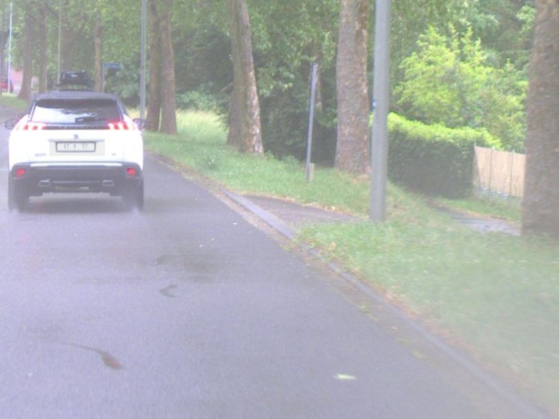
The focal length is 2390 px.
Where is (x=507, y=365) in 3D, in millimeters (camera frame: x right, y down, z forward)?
(1253, 847, 13211)

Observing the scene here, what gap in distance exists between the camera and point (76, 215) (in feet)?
96.7

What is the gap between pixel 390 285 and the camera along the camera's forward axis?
734 inches

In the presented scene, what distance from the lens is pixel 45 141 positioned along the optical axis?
29775 mm

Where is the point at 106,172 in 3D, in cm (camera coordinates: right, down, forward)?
(-215, -45, 2959)

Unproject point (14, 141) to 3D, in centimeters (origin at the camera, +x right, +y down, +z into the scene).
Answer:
(-332, -84, 2976)

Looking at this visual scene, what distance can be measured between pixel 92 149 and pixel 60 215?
2.99ft

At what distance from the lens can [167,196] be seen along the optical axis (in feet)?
97.0

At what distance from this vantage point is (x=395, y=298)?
17.3 metres

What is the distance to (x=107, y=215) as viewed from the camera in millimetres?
29255

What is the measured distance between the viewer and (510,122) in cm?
7319

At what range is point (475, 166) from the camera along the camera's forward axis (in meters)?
63.3

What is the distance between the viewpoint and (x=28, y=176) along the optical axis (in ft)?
97.3
